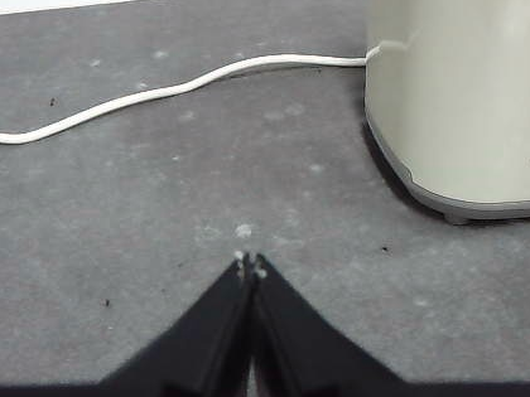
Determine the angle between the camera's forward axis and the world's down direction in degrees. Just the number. 53
